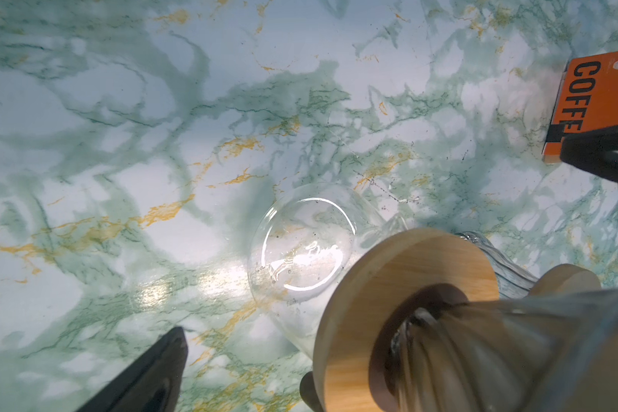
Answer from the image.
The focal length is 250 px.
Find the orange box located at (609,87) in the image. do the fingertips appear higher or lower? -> lower
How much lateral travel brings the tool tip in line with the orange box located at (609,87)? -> 33.5 centimeters right
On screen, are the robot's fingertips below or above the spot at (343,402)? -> above
